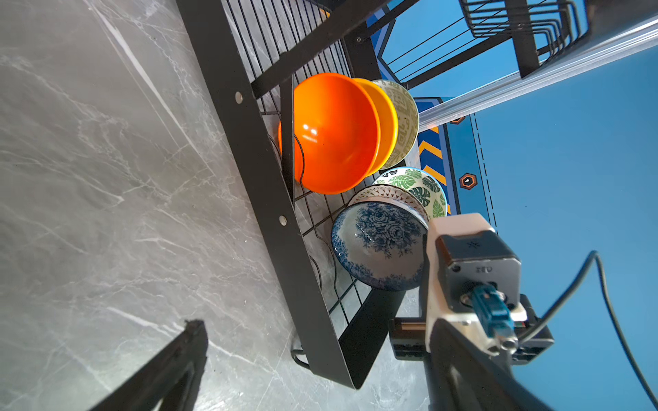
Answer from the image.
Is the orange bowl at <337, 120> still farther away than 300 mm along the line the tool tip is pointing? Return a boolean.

False

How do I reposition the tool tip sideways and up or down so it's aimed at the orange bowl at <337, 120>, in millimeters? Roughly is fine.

Jog 17 mm right and 49 mm up.

